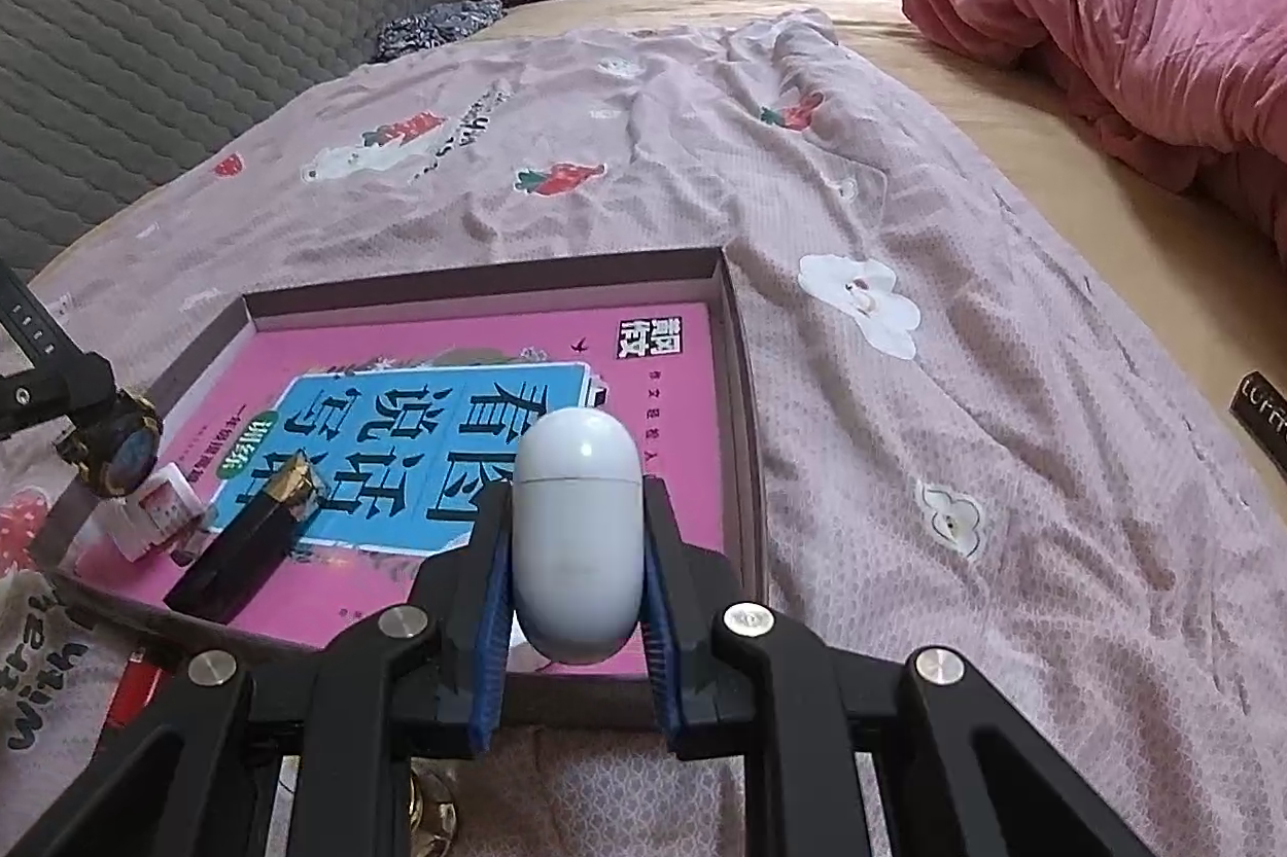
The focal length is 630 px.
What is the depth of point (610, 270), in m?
0.335
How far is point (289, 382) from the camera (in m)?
0.335
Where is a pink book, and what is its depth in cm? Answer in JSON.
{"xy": [682, 398], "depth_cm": 27.0}
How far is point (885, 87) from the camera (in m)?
0.586
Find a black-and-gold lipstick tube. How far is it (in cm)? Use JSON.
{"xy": [245, 534], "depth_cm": 21.1}
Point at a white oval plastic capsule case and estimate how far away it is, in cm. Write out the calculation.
Position in the image: (580, 534)
Edge pixels: (512, 536), (642, 535)
Size in the image = sqrt((642 - 512)**2 + (536 - 535)**2) = 130 px
Actual size ~ 2.0 cm
Distance from the camera = focal length * actual size / size in the image = 630 * 2.0 / 130 = 9.7 cm
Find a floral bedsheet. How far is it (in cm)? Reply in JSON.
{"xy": [945, 441], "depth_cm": 22.5}
